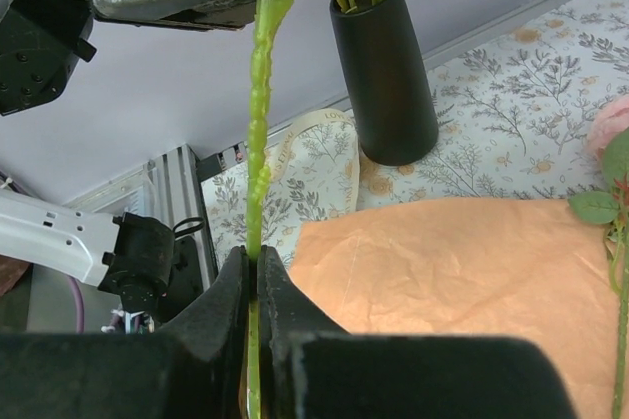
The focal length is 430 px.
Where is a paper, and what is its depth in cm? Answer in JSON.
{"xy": [448, 266], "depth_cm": 43.4}
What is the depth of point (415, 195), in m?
0.51
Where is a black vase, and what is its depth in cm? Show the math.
Location: (395, 117)
Edge pixels: (345, 80), (422, 62)
Apparent size = √((422 - 345)² + (80 - 62)²) = 79 px
Actual size ≈ 8.3 cm
Depth = focal length × actual size / apparent size = 430 × 8.3 / 79 = 45.2 cm
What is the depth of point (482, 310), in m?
0.40
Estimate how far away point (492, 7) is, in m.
0.68
